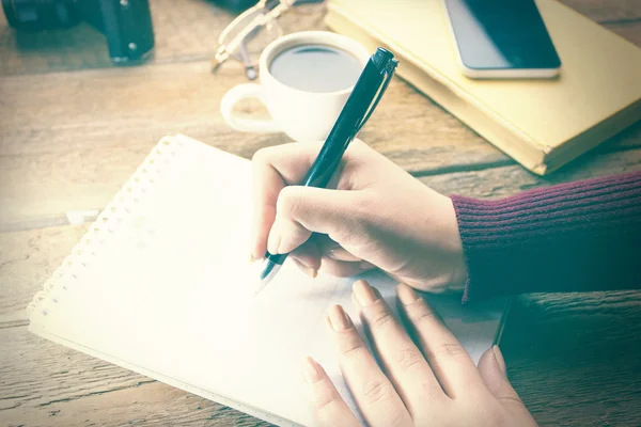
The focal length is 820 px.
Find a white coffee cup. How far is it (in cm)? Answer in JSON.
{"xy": [291, 99], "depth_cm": 51.0}
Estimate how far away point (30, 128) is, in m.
0.55
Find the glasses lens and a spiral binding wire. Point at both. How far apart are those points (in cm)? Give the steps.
Glasses lens: pixel (250, 35), depth ≈ 62.5 cm
Spiral binding wire: pixel (106, 224), depth ≈ 48.9 cm
Offset in the image plane ≈ 16.1 cm
Depth offset = 62.5 - 48.9 = 13.6 cm
Total distance = sqrt(offset in the image plane^2 + depth offset^2) = sqrt(16.1^2 + 13.6^2) = 21.1 cm
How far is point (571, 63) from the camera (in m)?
0.57
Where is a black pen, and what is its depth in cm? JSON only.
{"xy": [343, 135], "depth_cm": 44.7}
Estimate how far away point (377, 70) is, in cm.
42.4
